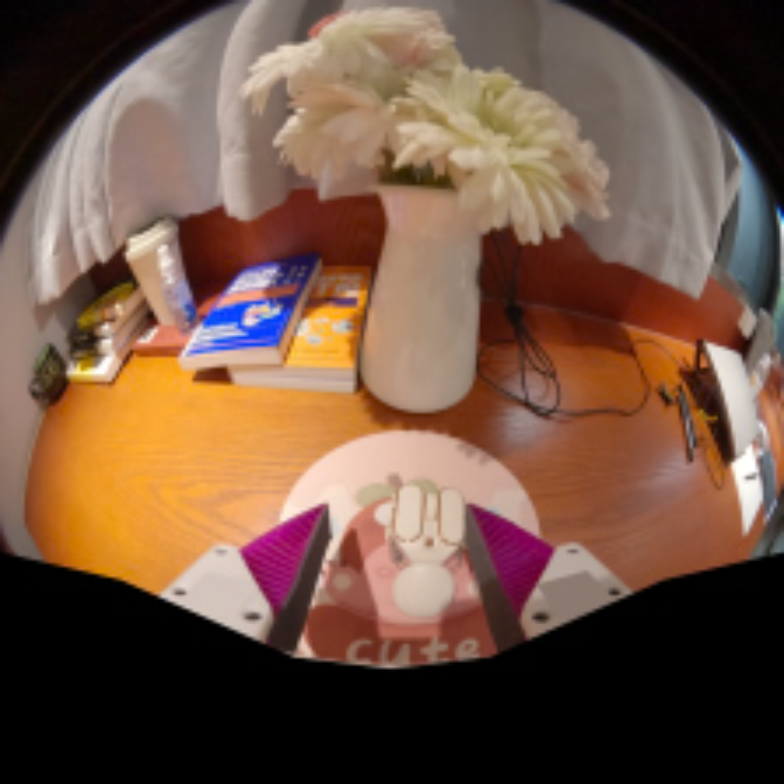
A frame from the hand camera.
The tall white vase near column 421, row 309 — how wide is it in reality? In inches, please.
3.8 in, roughly.
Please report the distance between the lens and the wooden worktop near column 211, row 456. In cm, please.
27.3 cm.
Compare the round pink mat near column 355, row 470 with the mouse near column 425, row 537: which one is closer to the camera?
The mouse is nearer.
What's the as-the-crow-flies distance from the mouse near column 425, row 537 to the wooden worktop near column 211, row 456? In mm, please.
~226 mm
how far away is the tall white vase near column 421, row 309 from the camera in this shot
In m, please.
The tall white vase near column 421, row 309 sits about 0.242 m away.
